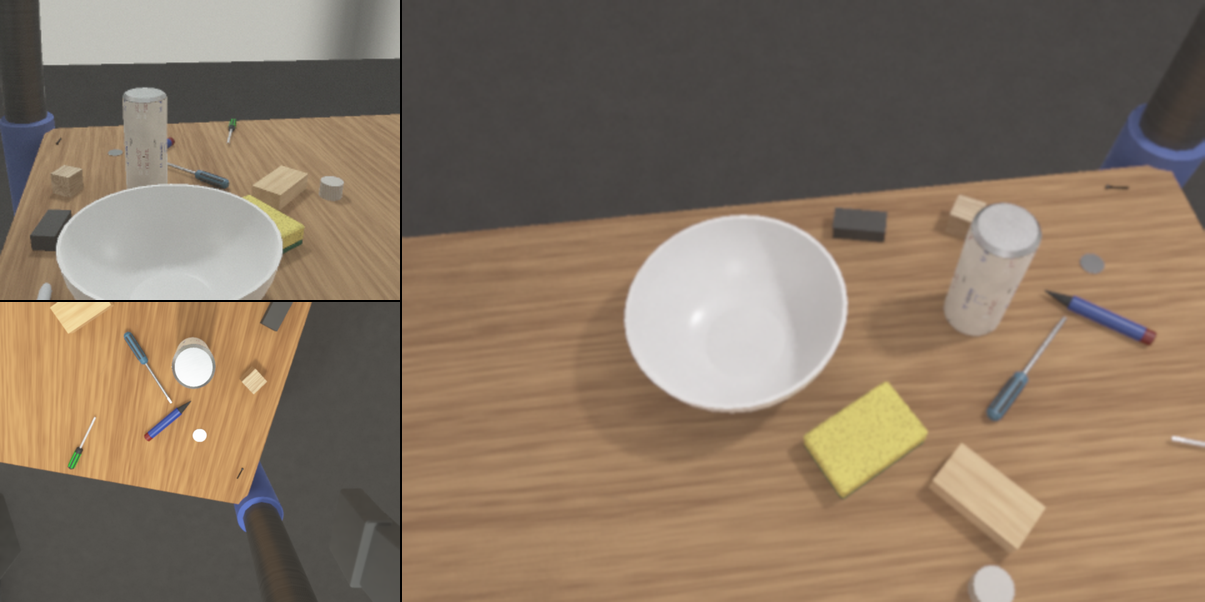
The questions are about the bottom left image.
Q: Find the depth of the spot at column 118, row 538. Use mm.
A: The spot at column 118, row 538 sits about 1656 millimetres away.
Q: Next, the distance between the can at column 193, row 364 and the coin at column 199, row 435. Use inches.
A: Around 7.6 inches.
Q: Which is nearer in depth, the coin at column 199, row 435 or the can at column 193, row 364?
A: The can is the nearer one.
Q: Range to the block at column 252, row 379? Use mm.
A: It's roughly 482 millimetres from the lens.
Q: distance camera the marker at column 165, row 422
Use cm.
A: Depth: 52.0 centimetres.
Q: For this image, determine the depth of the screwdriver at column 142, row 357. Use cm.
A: Maybe 47.8 centimetres.
